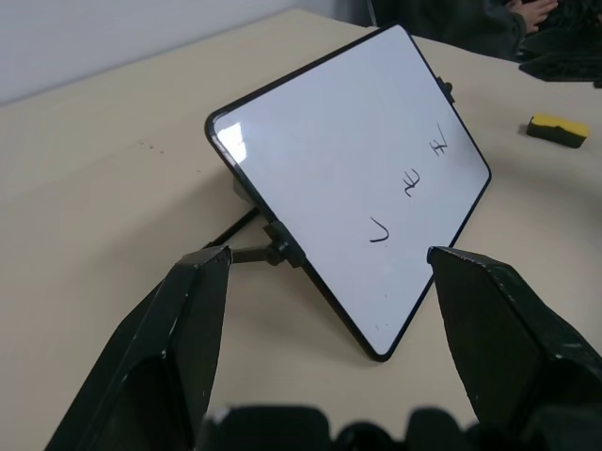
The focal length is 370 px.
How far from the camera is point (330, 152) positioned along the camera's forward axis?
0.255 metres

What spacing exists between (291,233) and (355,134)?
98mm

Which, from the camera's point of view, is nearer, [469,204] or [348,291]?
[348,291]

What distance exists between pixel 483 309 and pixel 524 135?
472mm

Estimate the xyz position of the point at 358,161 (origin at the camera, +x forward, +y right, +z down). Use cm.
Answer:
(27.0, 4.3, -4.8)

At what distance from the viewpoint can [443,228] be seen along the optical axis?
0.314m

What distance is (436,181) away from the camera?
12.62 inches

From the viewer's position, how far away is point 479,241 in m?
0.325

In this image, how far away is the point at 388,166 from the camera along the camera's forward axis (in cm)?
28.7

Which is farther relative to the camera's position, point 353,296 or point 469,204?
point 469,204

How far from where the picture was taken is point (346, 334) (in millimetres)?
262

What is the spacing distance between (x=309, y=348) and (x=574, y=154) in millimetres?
408

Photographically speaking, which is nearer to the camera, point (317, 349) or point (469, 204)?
point (317, 349)

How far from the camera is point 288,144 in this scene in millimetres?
235

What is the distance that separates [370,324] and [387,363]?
0.030m

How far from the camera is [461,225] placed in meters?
0.330

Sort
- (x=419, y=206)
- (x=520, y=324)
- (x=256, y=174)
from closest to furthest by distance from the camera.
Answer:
1. (x=520, y=324)
2. (x=256, y=174)
3. (x=419, y=206)

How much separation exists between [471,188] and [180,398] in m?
0.348

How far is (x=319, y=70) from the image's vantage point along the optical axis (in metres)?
0.263

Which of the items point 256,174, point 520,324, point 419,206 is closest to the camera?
point 520,324

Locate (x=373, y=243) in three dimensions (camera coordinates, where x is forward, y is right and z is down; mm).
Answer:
(263, 52, 12)

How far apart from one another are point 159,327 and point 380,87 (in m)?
0.285

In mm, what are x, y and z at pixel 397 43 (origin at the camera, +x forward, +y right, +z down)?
(327, 87, -163)
